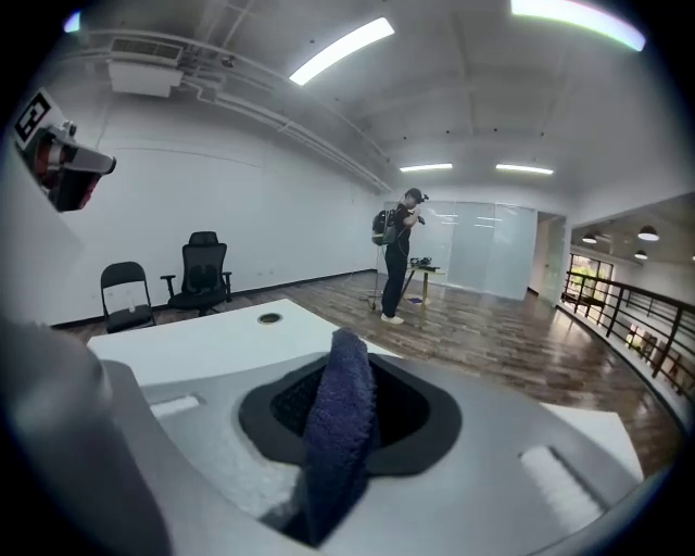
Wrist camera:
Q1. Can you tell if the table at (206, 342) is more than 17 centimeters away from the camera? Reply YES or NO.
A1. YES

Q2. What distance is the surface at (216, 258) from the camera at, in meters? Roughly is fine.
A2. It's about 1.44 meters away.

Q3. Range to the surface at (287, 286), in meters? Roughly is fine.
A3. Close to 2.97 meters.

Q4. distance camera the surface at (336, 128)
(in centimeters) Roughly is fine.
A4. Estimated at 269 centimeters.

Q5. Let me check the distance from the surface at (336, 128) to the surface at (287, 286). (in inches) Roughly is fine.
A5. About 132 inches, straight-line.

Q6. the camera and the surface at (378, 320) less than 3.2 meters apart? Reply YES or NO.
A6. YES

